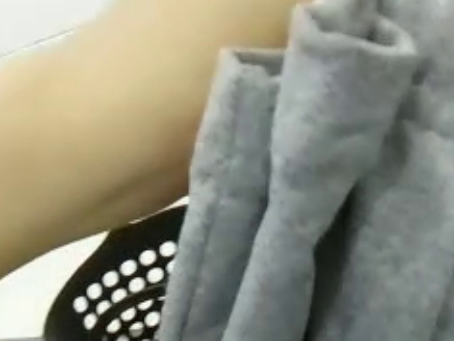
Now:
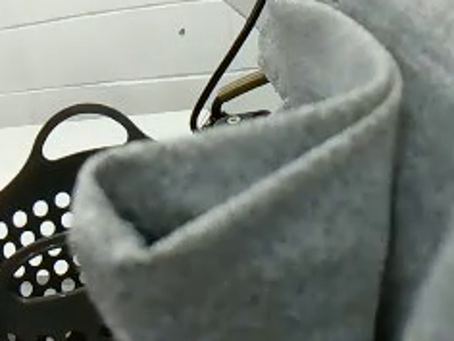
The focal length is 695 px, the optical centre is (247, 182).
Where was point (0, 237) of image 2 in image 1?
[94, 298]
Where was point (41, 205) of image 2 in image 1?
[129, 264]
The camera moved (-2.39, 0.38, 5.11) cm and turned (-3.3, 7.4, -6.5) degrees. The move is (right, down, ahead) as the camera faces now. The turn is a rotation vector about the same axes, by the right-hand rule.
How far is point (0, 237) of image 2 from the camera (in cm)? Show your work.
Match in image 1: (94, 298)
Lens distortion: too large to triangulate
Depth by eye ~ 57.4 cm
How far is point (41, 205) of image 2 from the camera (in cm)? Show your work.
Match in image 1: (129, 264)
Lens distortion: too large to triangulate
Depth by eye ~ 62.0 cm
